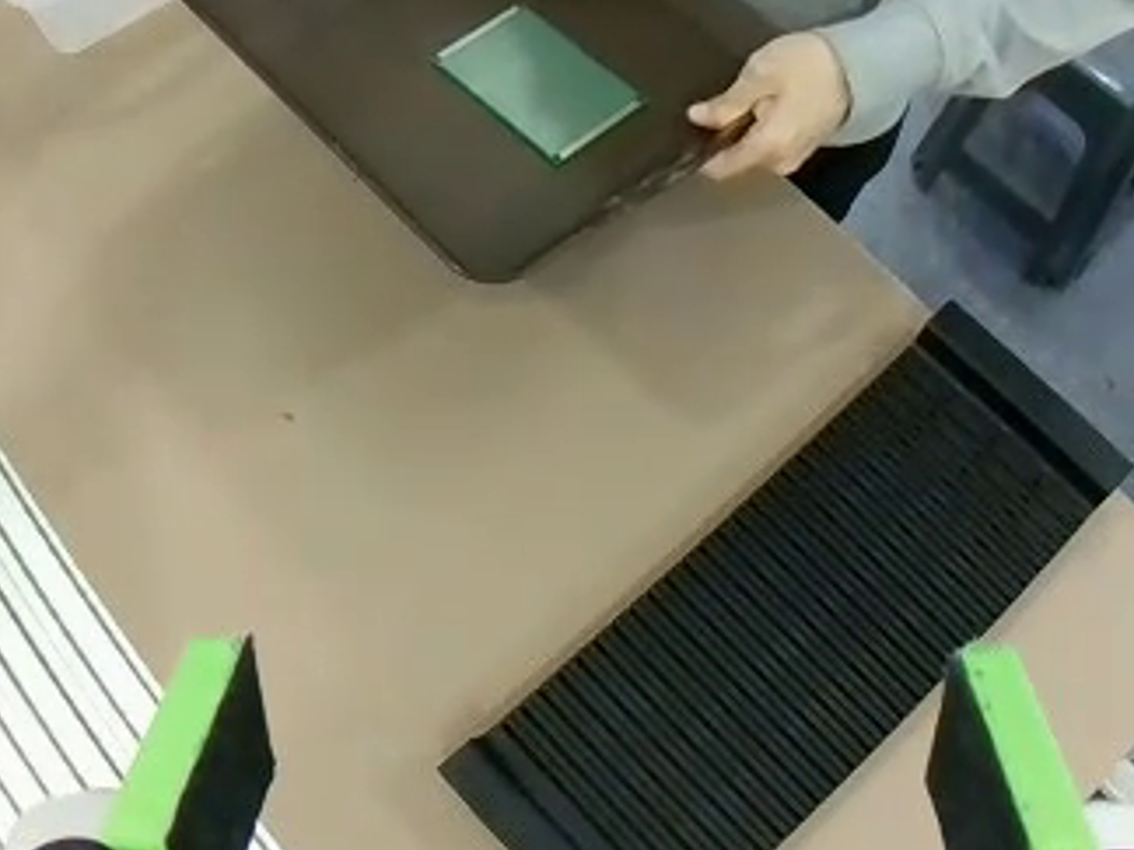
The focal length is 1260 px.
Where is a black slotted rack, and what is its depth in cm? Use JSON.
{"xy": [789, 624], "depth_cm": 79.1}
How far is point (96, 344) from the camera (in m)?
0.899
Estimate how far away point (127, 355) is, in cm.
89.5
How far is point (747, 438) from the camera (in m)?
0.871
